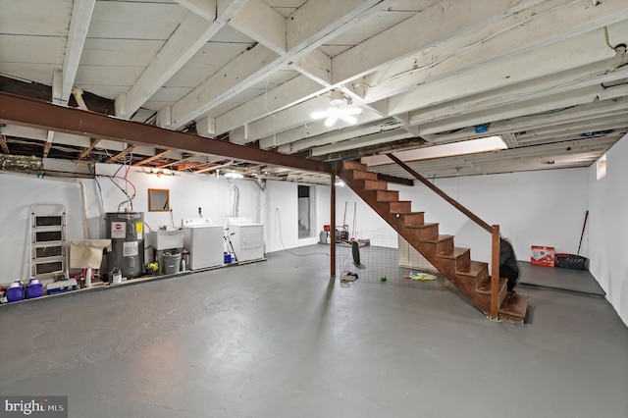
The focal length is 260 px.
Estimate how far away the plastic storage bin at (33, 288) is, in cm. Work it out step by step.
Endpoints: (34, 278), (34, 298)
Real size ≈ 29.8 cm
Size in the image = 298 - 278 = 20 px
Distance from the camera = focal length * real size / size in the image = 260 * 29.8 / 20 = 387.4 cm
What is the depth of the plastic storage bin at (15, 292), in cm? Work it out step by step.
Endpoints: (16, 280), (16, 301)
Real size ≈ 30.5 cm
Size in the image = 301 - 280 = 21 px
Distance from the camera = focal length * real size / size in the image = 260 * 30.5 / 21 = 377.6 cm
